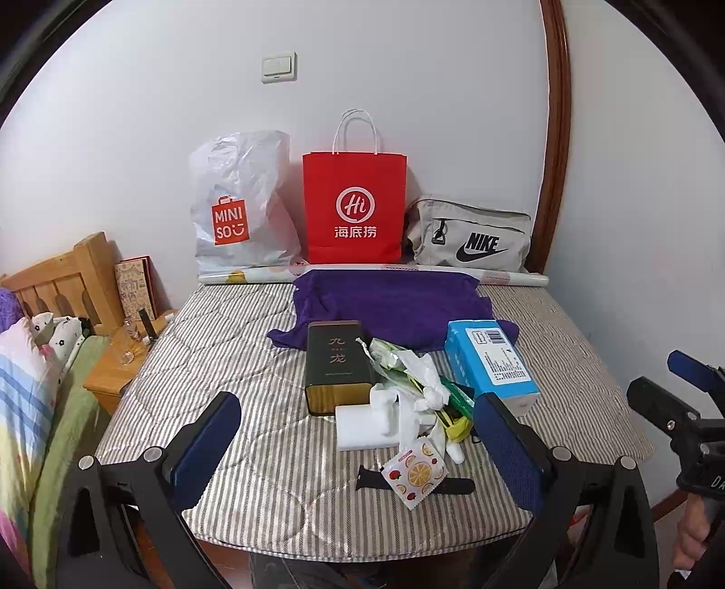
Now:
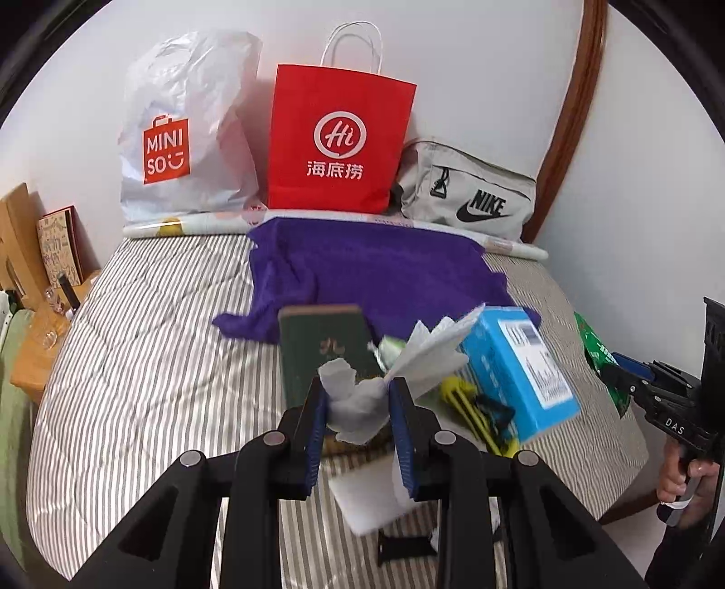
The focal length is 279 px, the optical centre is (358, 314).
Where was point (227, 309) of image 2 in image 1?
[277, 329]
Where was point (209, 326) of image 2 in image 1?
[265, 339]
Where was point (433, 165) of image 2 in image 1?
[433, 218]
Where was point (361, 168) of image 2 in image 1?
[375, 228]
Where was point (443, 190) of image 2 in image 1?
[442, 238]
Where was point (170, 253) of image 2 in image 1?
[237, 295]
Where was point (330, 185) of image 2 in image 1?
[354, 244]
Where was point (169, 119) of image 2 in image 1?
[230, 199]
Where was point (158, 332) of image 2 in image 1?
[229, 343]
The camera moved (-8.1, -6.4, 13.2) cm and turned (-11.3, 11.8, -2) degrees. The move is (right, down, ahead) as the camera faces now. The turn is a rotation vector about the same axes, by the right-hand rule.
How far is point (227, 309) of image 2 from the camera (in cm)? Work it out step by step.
In image 1: (277, 329)
Lens distortion: too large to triangulate
Estimated depth ≈ 30.4 cm
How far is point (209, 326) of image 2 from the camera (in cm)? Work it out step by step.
In image 1: (265, 339)
Lens distortion: too large to triangulate
Estimated depth ≈ 28.1 cm
